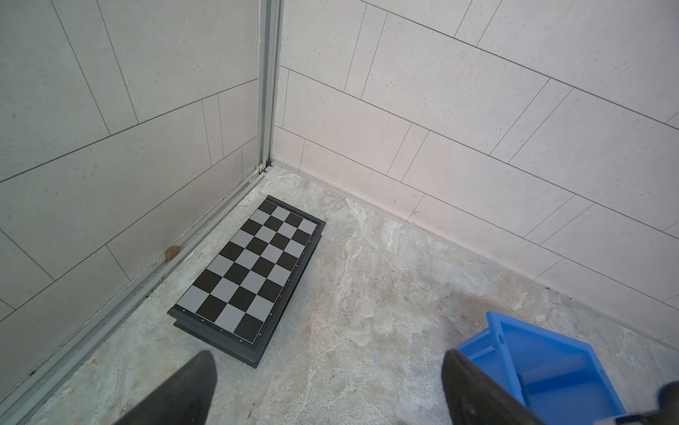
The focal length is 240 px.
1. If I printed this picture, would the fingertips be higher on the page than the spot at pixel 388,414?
Yes.
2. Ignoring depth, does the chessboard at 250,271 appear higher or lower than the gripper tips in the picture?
Higher.
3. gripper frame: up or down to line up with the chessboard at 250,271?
Down.
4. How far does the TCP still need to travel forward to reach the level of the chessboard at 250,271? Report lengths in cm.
20.8 cm.
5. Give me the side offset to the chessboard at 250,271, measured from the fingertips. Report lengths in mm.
Left: 118 mm.
